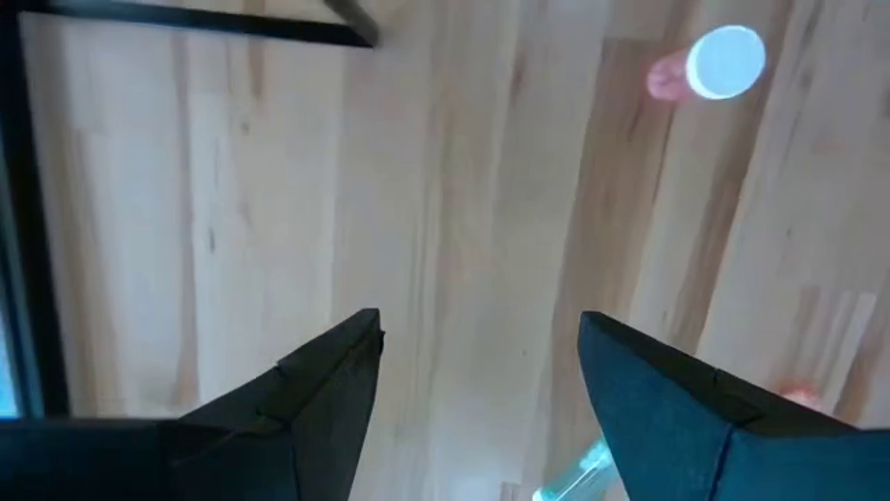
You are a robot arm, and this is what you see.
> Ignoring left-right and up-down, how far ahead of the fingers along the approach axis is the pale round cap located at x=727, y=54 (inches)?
3.5 inches
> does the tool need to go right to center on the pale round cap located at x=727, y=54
Yes
